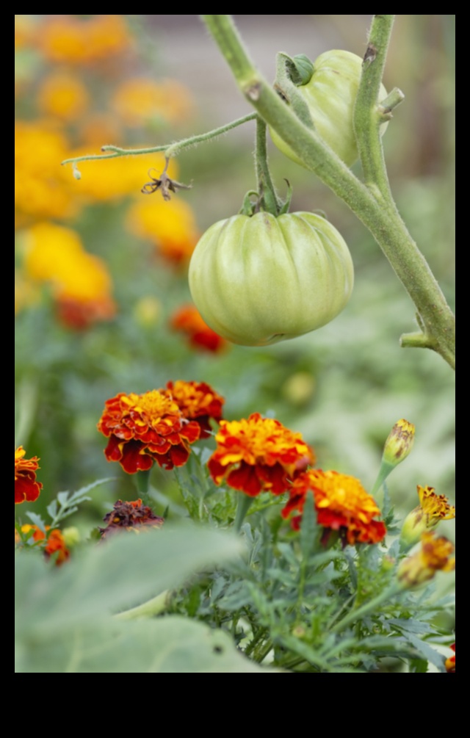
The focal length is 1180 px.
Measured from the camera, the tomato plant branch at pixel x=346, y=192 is 58 cm away.
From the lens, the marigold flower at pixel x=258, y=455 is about 55 cm away.
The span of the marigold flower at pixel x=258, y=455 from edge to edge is 5 cm.
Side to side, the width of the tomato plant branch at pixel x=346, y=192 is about 2 cm.
